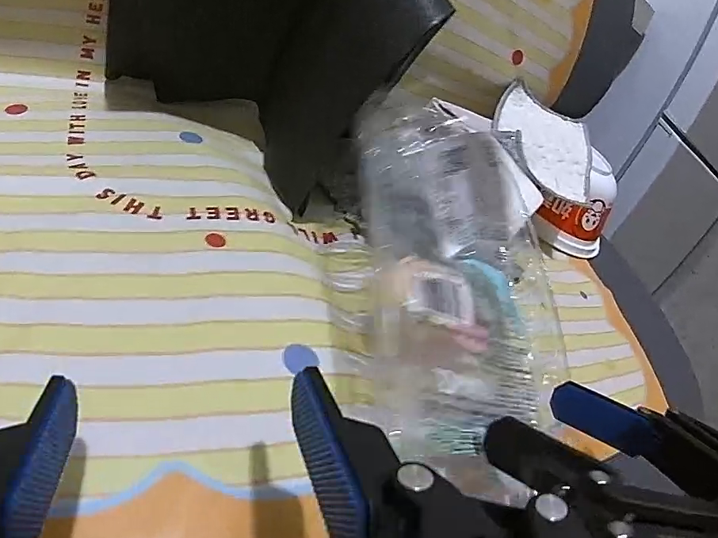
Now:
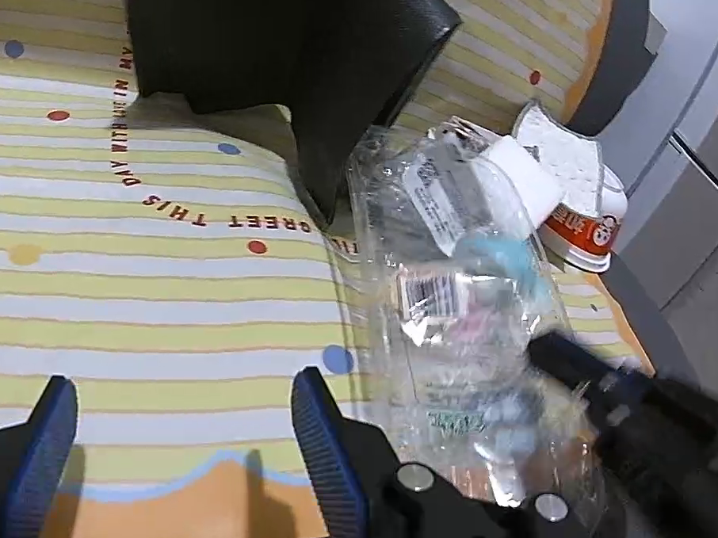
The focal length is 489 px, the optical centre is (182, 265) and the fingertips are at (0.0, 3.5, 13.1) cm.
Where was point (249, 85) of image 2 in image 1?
[221, 70]
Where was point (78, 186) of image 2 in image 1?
[30, 181]
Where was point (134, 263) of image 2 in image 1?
[83, 260]
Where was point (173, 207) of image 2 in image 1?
[128, 201]
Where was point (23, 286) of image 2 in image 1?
out of view
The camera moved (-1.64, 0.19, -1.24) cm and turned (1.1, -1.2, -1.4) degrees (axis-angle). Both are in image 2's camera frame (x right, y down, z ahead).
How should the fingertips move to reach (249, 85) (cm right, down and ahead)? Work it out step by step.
Same point in image 1: (221, 70)
Lens distortion: too large to triangulate
Depth by eye ≈ 31.8 cm
Right of the camera ≈ 4.6 cm
Down from the camera ≈ -12.3 cm
From the fingertips = (right, down, depth) − fingertips = (4.6, -12.3, 31.8) − (0.0, 3.5, 13.1) = (4.6, -15.8, 18.7) cm
Between the fingers? no
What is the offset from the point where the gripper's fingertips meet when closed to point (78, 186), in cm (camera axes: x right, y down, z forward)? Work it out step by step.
Same point in image 1: (30, 181)
Lens distortion: too large to triangulate
Depth by eye ≈ 25.5 cm
Right of the camera = (x − centre x) × depth ÷ focal length = (78 − 182) × 25.5 ÷ 489 = -5.4 cm
Down from the camera = (y − centre y) × depth ÷ focal length = (186 − 265) × 25.5 ÷ 489 = -4.1 cm
From the fingertips = (right, down, depth) − fingertips = (-5.4, -4.1, 25.5) − (0.0, 3.5, 13.1) = (-5.4, -7.6, 12.4) cm
Between the fingers? no
